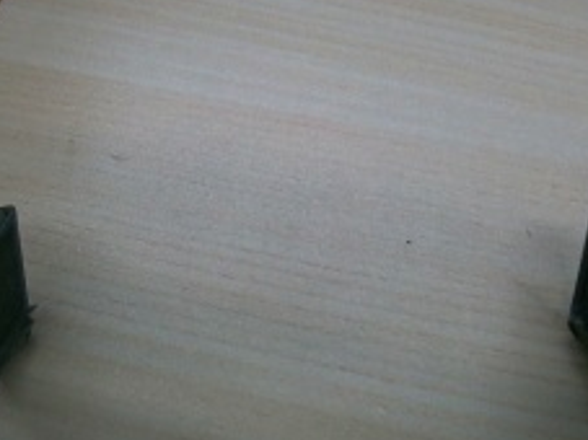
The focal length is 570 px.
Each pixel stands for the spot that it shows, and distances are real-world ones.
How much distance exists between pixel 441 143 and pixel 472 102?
0.042 feet

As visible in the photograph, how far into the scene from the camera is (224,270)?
10.2cm

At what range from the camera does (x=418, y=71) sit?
0.402 ft

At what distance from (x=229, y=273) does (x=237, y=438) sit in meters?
0.028

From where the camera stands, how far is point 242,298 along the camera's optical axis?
0.100 metres

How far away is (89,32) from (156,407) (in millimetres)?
84

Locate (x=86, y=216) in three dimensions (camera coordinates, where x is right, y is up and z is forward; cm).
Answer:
(-3.9, 0.1, 10.4)

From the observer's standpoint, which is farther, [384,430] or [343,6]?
[343,6]

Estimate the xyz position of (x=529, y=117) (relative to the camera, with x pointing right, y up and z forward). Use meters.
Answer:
(0.048, 0.021, 0.119)

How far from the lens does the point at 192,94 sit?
117mm

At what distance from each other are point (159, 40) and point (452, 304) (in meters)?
0.083

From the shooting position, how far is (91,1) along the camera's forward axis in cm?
12.7

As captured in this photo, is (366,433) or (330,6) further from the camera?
(330,6)

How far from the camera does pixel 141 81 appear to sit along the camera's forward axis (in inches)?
4.65

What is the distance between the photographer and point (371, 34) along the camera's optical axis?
12.6 centimetres

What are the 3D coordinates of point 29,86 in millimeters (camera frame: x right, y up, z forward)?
(-57, 29, 116)

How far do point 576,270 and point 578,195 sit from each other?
1.5 cm

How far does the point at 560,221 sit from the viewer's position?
0.359ft

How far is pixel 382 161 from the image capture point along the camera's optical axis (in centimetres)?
11.3

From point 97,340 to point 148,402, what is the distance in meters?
0.014

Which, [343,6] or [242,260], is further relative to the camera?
[343,6]
